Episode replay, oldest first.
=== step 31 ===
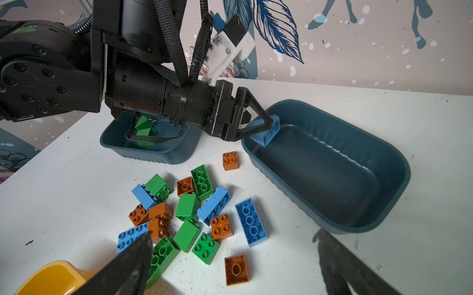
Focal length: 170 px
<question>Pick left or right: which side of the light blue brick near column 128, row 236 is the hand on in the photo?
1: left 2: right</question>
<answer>2</answer>
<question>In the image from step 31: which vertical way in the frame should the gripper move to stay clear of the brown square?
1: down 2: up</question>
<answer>2</answer>
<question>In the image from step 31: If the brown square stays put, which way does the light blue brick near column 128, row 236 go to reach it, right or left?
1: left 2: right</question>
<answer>2</answer>
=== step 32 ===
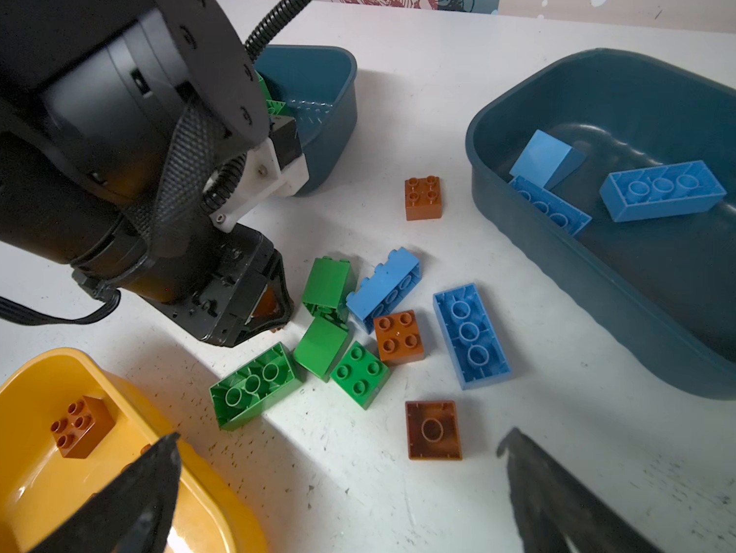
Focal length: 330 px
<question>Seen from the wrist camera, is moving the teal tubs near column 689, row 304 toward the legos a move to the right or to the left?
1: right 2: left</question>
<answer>2</answer>
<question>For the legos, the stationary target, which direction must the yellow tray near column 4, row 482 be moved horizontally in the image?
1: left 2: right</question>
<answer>2</answer>
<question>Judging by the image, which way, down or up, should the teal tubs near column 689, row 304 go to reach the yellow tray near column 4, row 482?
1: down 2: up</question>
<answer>1</answer>
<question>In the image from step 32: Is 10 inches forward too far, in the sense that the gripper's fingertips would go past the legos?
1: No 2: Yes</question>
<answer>2</answer>
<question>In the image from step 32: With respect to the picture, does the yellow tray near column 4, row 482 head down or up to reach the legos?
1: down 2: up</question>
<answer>2</answer>
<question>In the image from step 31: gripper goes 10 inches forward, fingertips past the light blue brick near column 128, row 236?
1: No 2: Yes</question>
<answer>2</answer>
